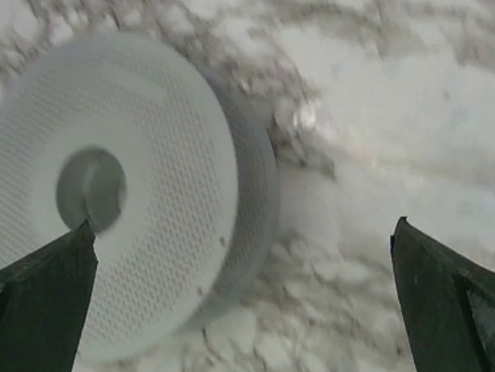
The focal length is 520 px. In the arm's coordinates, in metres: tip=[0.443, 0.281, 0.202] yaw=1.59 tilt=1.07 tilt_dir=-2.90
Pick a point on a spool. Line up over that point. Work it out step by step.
Spool: at (114, 189)
Going straight down, the gripper lands at: (365, 245)
Offset right in the image ~ -0.156 m
Offset up in the image ~ 0.039 m
Image right, in the arm's axes = (cos(yaw), sin(yaw)) = (cos(1.59), sin(1.59)) = (-0.019, 1.000)
Image up, in the arm's axes = (-sin(yaw), cos(yaw)) = (-1.000, -0.019)
Move = offset right * image right + offset up * image up = -0.156 * (-0.019, 1.000) + 0.039 * (-1.000, -0.019) = (-0.036, -0.157) m
Target = tip + move = (0.443, 0.281) + (-0.036, -0.157) = (0.407, 0.124) m
Length of the move = sqrt((-0.036)**2 + (-0.157)**2) = 0.161 m
Lined up before moving (within 0.02 m)? 0.161 >= 0.02, so no
